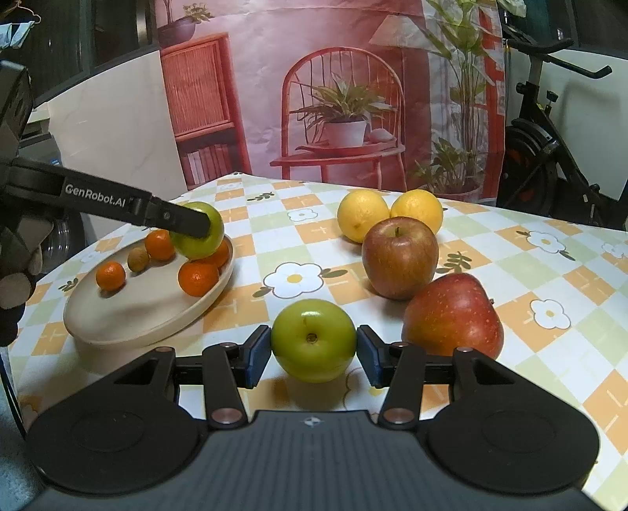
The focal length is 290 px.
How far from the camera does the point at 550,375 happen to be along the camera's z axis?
13.5 centimetres

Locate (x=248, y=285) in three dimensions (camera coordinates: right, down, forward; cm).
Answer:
(-6.0, 2.5, 26.9)

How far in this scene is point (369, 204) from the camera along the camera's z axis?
285mm

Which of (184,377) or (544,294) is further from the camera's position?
(544,294)

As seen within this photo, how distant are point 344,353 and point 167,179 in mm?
1192

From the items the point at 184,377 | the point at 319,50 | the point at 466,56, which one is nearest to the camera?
the point at 184,377

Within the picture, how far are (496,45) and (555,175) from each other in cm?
58.4

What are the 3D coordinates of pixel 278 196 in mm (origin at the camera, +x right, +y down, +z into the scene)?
(-57, -104, 478)

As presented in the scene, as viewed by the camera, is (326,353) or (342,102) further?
(342,102)

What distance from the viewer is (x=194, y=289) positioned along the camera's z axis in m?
0.24

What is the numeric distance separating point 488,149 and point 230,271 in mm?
1183

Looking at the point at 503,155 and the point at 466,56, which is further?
the point at 503,155

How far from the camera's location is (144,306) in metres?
0.25

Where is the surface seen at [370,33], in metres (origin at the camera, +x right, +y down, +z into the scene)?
(0.184, -0.713, 0.708)

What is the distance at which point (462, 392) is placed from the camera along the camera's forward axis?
0.06 meters

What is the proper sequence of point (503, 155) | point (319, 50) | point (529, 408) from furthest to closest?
point (503, 155)
point (319, 50)
point (529, 408)

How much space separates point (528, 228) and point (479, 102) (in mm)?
892

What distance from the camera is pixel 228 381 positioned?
71mm

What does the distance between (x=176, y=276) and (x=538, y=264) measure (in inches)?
15.11

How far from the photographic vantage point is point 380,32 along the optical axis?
708mm

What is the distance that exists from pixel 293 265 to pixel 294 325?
0.537 feet

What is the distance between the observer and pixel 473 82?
0.84 meters

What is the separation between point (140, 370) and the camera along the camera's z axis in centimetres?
7.3
